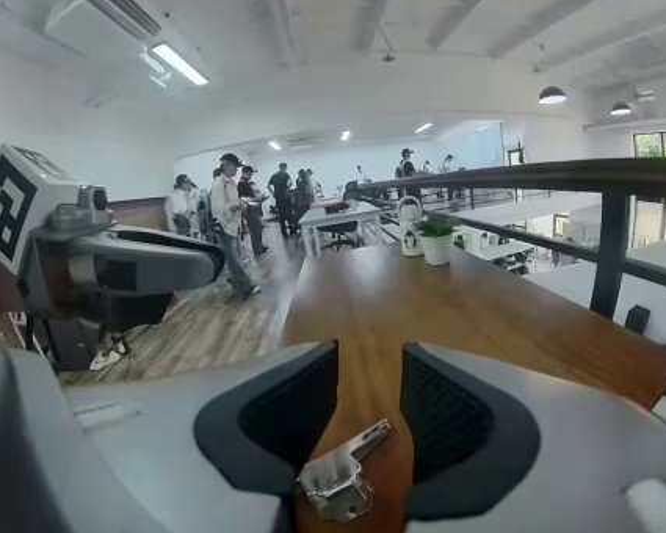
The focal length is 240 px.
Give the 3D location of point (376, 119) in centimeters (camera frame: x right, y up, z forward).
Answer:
(73.1, 260.4, 366.0)

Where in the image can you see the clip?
(340,467)

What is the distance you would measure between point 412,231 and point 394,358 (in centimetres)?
51.3

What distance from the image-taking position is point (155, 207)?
153.05 inches

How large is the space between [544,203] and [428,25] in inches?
167.41

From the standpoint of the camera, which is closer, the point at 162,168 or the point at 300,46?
the point at 300,46

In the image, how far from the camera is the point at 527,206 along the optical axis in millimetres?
3840

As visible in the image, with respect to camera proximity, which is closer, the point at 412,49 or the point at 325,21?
the point at 325,21

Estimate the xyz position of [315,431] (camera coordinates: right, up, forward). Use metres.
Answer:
(-0.010, -0.075, 0.100)

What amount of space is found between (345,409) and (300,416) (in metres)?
0.25

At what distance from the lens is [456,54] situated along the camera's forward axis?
2.84 metres

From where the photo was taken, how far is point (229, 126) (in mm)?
3775

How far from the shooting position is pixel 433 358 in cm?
9.1

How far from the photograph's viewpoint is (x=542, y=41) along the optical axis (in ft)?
6.33

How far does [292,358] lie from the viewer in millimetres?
98

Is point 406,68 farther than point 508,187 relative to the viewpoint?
Yes

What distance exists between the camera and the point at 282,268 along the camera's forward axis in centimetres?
351.3

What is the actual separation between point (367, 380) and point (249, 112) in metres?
4.66
